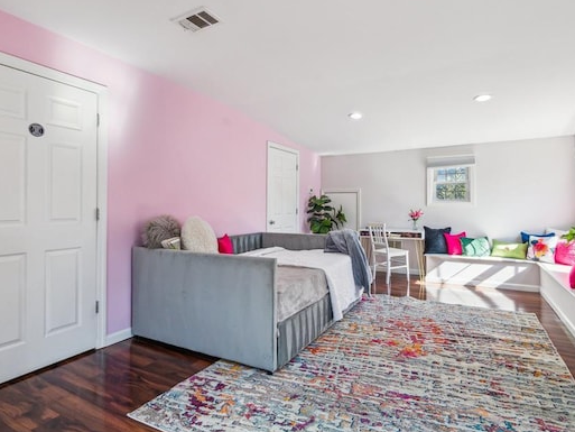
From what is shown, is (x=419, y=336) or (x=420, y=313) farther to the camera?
(x=420, y=313)

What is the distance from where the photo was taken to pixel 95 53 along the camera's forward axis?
2555 millimetres

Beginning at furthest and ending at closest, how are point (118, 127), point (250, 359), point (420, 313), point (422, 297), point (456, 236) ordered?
point (456, 236) > point (422, 297) > point (420, 313) > point (118, 127) > point (250, 359)

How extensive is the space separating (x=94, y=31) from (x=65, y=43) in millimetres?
249

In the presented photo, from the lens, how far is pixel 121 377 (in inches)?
85.1

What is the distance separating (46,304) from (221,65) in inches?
89.7

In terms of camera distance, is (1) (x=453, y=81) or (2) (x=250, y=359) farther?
(1) (x=453, y=81)

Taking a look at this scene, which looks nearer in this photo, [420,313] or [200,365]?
[200,365]

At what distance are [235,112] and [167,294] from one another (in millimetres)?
2374

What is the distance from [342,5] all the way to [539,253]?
4.08 meters

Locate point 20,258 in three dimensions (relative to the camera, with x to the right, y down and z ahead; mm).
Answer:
(-1732, 275, 2195)

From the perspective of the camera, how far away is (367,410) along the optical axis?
1.76 m

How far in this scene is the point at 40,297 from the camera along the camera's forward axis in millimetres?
2295

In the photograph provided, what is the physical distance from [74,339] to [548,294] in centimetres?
473

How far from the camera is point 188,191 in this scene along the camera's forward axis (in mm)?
3378

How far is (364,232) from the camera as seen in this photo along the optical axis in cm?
550

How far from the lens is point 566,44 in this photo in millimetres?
2301

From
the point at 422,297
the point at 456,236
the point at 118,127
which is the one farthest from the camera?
the point at 456,236

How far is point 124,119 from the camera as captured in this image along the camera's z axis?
9.12 ft

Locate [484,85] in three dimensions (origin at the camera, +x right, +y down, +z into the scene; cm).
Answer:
(193, -127, 307)

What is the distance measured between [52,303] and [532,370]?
3313 millimetres

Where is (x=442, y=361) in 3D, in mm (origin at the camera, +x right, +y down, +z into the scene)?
(1095, 1027, 2270)

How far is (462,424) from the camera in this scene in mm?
1612
